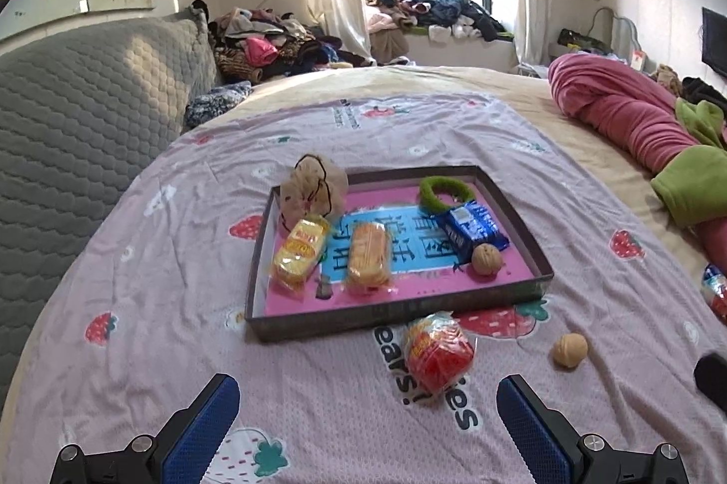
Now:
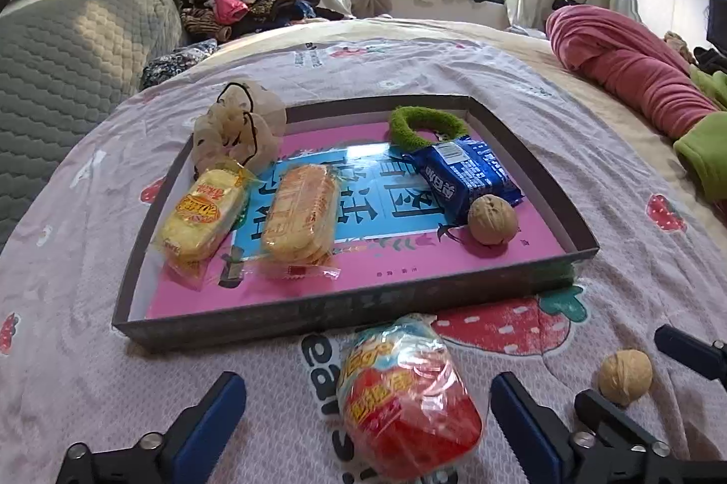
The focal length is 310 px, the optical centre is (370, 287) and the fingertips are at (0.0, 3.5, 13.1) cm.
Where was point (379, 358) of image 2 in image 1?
[427, 327]
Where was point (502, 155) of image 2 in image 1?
[497, 213]
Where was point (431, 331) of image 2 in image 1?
[450, 317]
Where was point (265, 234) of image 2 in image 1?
[350, 267]
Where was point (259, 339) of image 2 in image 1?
[346, 330]
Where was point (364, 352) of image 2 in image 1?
[417, 326]
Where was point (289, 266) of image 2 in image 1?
[367, 287]
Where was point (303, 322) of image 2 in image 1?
[374, 319]
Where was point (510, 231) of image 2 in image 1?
[497, 266]
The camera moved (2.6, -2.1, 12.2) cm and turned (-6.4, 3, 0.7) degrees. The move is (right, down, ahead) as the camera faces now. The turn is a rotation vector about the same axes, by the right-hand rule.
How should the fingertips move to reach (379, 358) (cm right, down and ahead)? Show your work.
In image 1: (427, 327)
Lens distortion: small
With the camera's turn undone = (427, 327) rotated by (6.4, -3, -0.7) degrees = (410, 291)
Parallax in y = 291 − 358 = -67 px
Pixels from centre = 291 − 287 = 4 px
Depth = (focal length × move down − pixels from centre × move ahead) / parallax = (310 × (-2.1) − 4 × 12.2) / (-67) = (-651 − 48.8) / (-67) = -699.8 / (-67) = 10.4 cm
Right of the camera = (x − centre x) × depth / focal length = (379 − 370) × 10.4 / 310 = 0.3 cm
Down from the camera = (y − centre y) × depth / focal length = (358 − 287) × 10.4 / 310 = 2.4 cm
From the fingertips = (right, down, depth) − fingertips = (0.3, 2.4, 10.4) − (0.0, 3.5, 13.1) = (0.3, -1.1, -2.7) cm
Between the fingers? maybe
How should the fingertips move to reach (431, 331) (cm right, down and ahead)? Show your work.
In image 1: (450, 317)
Lens distortion: small
With the camera's turn undone = (450, 317) rotated by (6.4, -3, -0.7) degrees = (433, 281)
Parallax in y = 281 − 331 = -50 px
Pixels from centre = 281 − 287 = -6 px
Depth = (focal length × move down − pixels from centre × move ahead) / parallax = (310 × (-2.1) − (-6) × 12.2) / (-50) = (-651 − (-73.2)) / (-50) = -577.8 / (-50) = 11.6 cm
Right of the camera = (x − centre x) × depth / focal length = (431 − 370) × 11.6 / 310 = 2.3 cm
Down from the camera = (y − centre y) × depth / focal length = (331 − 287) × 11.6 / 310 = 1.6 cm
From the fingertips = (right, down, depth) − fingertips = (2.3, 1.6, 11.6) − (0.0, 3.5, 13.1) = (2.3, -1.9, -1.5) cm
Between the fingers? no
